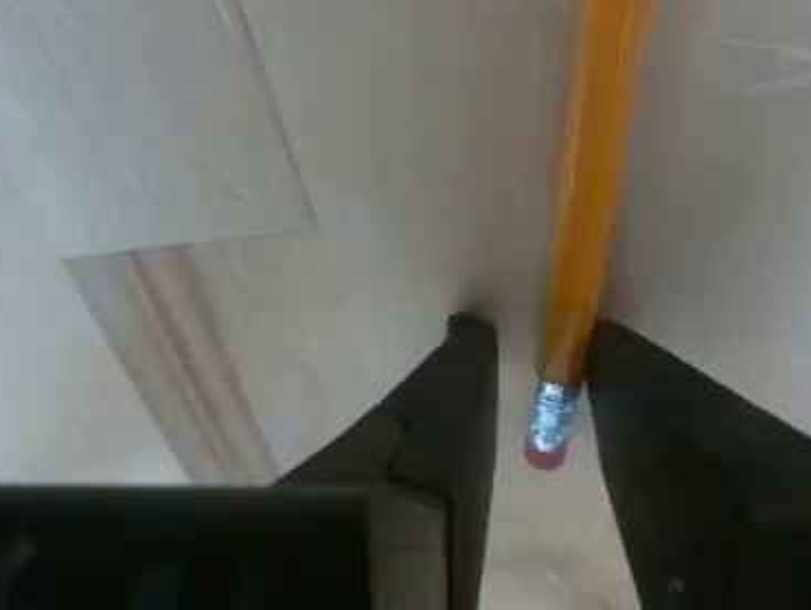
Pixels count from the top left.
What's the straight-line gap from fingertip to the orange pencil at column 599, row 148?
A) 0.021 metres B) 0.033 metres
B
